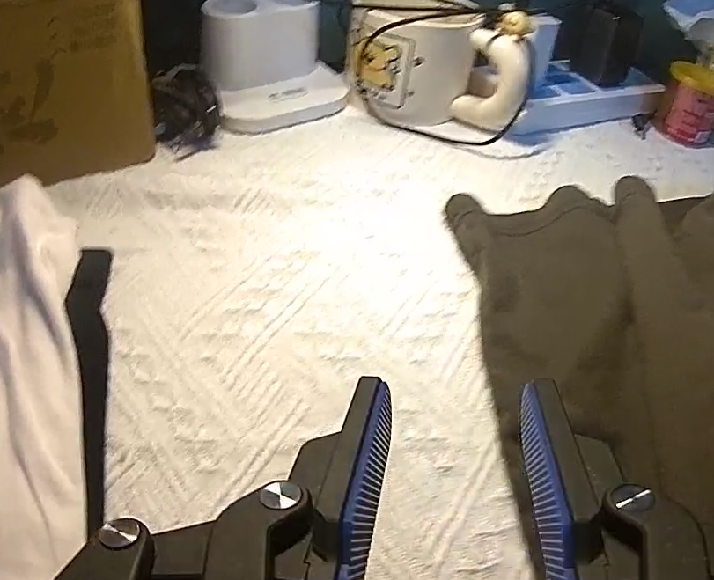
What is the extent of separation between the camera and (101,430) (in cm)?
20.1

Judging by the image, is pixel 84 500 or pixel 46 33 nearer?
pixel 84 500

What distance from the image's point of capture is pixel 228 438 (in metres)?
0.207

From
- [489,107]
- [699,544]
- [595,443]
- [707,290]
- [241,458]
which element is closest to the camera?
[699,544]

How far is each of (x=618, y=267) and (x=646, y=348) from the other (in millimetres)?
54

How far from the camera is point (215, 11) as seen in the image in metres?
0.336

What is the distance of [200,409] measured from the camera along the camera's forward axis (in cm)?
21.5

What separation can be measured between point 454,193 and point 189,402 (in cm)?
19.9

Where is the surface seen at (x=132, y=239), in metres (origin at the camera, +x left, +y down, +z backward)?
(0.122, -0.025, -0.276)

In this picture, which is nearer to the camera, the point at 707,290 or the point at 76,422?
the point at 76,422

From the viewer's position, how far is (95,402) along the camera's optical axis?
207 mm

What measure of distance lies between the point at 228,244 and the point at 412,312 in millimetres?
103

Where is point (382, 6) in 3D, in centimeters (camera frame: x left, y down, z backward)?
(-1.1, -19.1, -33.3)

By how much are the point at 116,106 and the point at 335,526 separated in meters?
0.286

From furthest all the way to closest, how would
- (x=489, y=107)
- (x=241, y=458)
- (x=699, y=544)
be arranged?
(x=489, y=107), (x=241, y=458), (x=699, y=544)

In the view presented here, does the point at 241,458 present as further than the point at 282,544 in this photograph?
Yes

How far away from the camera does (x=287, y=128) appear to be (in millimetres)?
368

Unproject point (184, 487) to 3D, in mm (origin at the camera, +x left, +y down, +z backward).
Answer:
(68, 75, -191)

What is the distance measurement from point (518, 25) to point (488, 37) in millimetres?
23

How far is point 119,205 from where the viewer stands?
29.1 cm

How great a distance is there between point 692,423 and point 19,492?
0.256m

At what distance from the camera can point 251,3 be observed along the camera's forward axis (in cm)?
34.9

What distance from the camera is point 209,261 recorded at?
27.0cm
